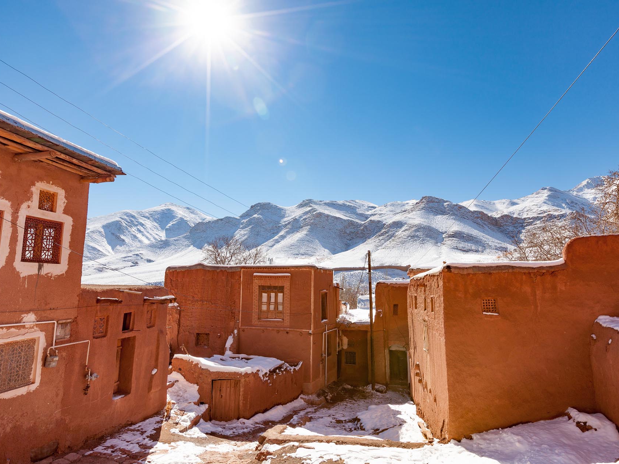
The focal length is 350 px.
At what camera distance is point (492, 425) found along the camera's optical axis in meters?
9.01

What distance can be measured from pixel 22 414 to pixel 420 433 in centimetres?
1184

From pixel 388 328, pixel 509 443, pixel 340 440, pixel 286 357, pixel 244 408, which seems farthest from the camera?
pixel 388 328

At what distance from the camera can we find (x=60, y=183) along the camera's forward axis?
969 centimetres

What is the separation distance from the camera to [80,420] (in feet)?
32.9

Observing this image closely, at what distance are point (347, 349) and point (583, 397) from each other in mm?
18995

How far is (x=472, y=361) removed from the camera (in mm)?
9310

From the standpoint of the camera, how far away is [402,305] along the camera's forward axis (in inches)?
1001

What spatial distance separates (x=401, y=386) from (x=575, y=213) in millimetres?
18370

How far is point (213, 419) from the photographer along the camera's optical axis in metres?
15.7

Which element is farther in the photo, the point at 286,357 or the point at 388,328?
the point at 388,328

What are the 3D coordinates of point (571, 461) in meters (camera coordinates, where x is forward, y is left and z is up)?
(6.99, -5.21, -4.57)

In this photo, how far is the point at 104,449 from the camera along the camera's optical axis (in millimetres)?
10108

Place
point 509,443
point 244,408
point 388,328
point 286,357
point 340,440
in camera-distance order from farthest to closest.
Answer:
point 388,328 → point 286,357 → point 244,408 → point 340,440 → point 509,443

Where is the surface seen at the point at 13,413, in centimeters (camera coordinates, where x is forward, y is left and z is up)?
(816, 677, -417)

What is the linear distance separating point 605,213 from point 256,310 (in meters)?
23.8

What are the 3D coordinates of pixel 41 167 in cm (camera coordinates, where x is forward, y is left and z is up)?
(913, 685, 164)

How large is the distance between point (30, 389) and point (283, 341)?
13096mm

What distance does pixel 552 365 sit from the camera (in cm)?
905

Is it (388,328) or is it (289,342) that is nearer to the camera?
(289,342)

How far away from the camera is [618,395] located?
7.56 m

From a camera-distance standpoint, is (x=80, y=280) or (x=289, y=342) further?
(x=289, y=342)

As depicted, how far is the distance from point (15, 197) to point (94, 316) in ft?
13.1
